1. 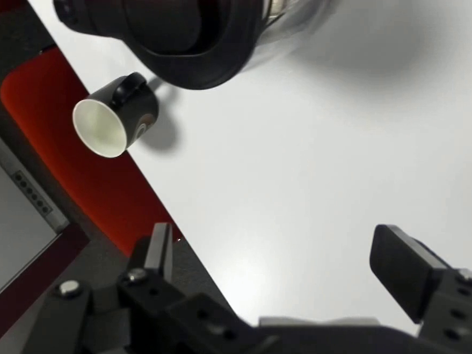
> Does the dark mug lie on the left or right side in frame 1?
Left
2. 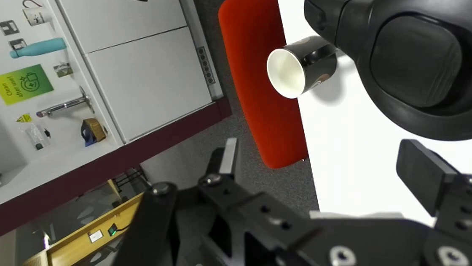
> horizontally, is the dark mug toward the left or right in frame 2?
Right
